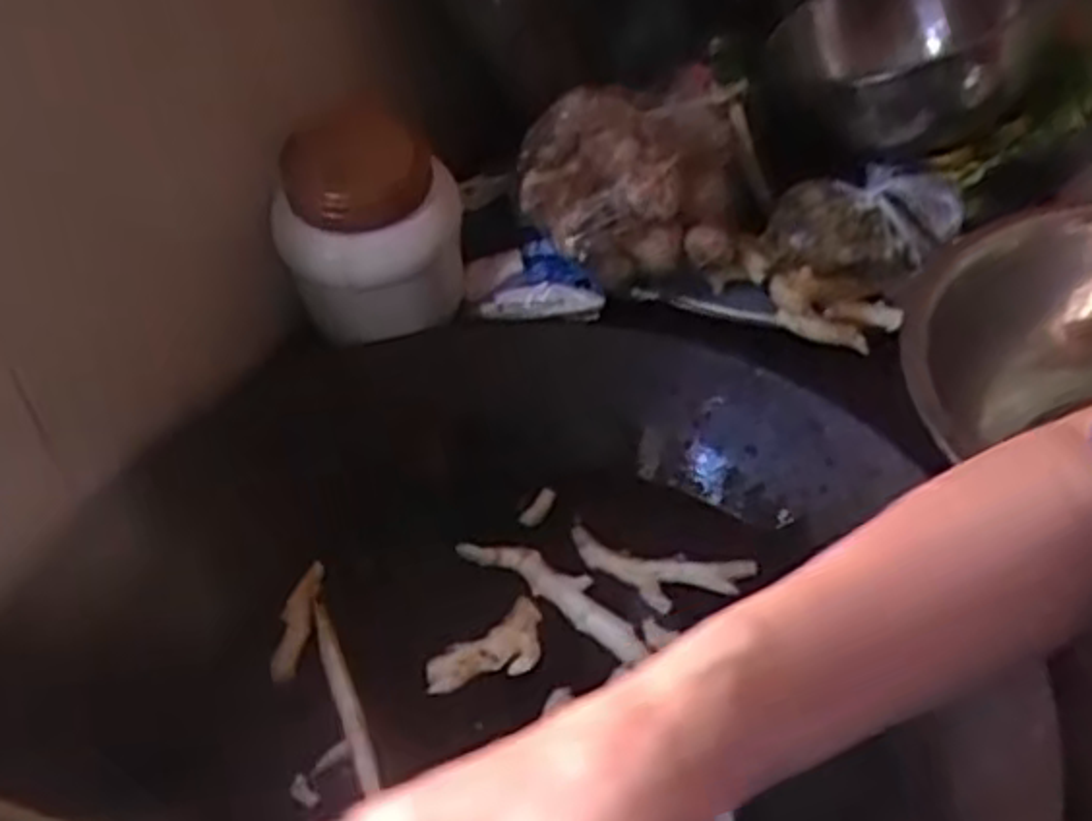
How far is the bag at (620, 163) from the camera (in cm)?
84.5
